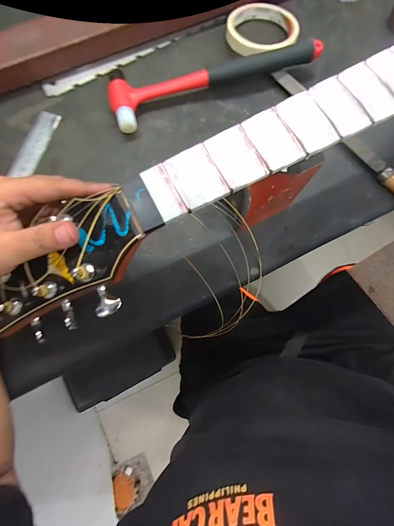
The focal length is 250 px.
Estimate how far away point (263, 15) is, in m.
0.310
